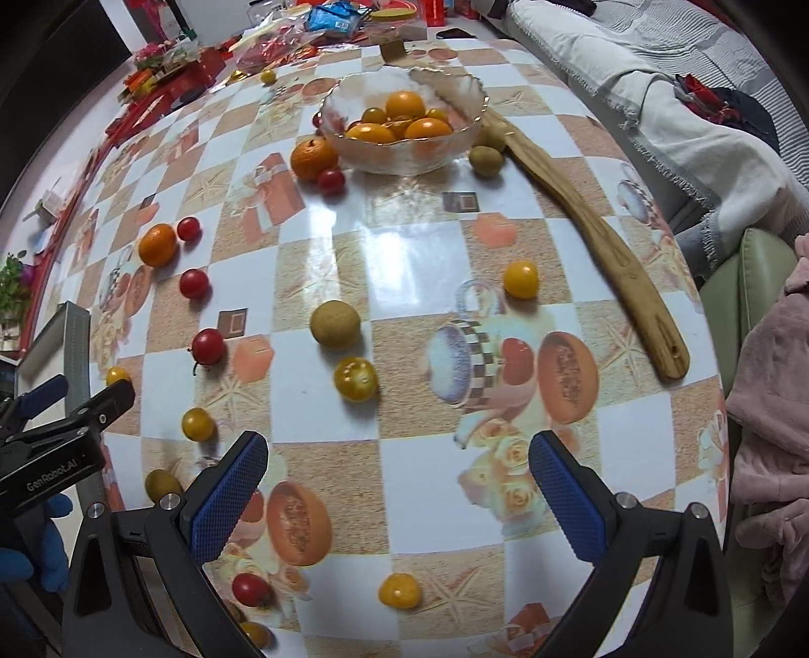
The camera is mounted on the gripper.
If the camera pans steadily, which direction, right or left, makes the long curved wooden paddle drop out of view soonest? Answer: left
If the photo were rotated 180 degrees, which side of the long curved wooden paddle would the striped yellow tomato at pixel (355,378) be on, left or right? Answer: right
